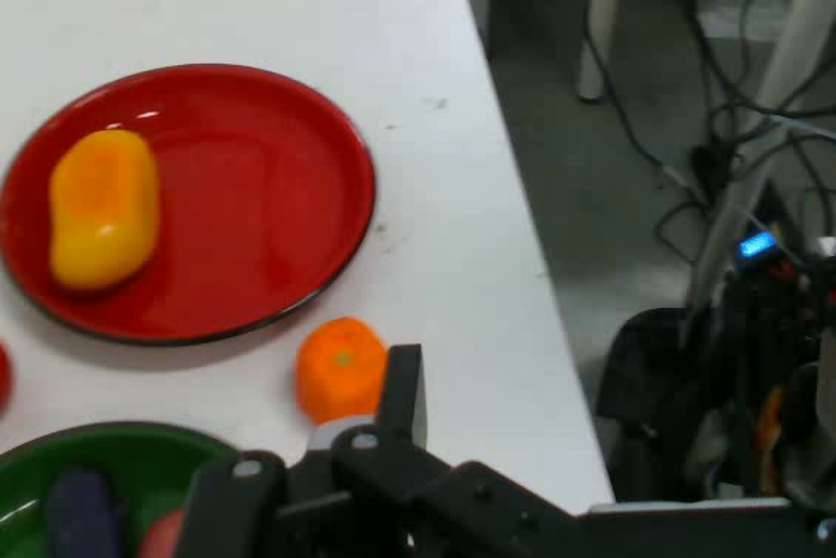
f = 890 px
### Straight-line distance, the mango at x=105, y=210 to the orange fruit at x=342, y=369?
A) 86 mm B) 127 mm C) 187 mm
C

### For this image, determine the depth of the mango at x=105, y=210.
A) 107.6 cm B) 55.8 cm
B

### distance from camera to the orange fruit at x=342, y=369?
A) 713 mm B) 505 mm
B

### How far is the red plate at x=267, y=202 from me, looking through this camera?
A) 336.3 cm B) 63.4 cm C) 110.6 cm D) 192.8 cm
B

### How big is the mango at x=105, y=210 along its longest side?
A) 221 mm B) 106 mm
B

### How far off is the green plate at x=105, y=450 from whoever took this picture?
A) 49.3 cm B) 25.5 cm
A

